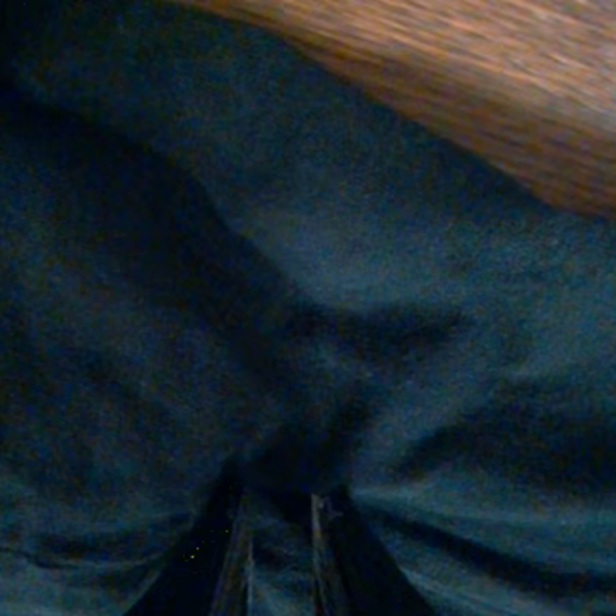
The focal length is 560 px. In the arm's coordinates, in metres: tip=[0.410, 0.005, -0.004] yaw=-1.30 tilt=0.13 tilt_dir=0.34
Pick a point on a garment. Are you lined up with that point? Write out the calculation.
Garment: at (125, 272)
Where the gripper would land: (281, 470)
Offset right in the picture: about -0.026 m
Offset up in the picture: about 0.038 m
Picture right, in the arm's axes = (cos(yaw), sin(yaw)) = (cos(-1.30), sin(-1.30)) = (0.267, -0.964)
Picture up, in the arm's axes = (-sin(yaw), cos(yaw)) = (0.964, 0.267)
Move = offset right * picture right + offset up * picture up = -0.026 * (0.267, -0.964) + 0.038 * (0.964, 0.267) = (0.030, 0.035) m
Goal = tip + move = (0.410, 0.005) + (0.030, 0.035) = (0.440, 0.040) m
Distance to move = sqrt(0.030^2 + 0.035^2) = 0.046 m
Lined up (within 0.02 m)? 0.046 >= 0.02, so no
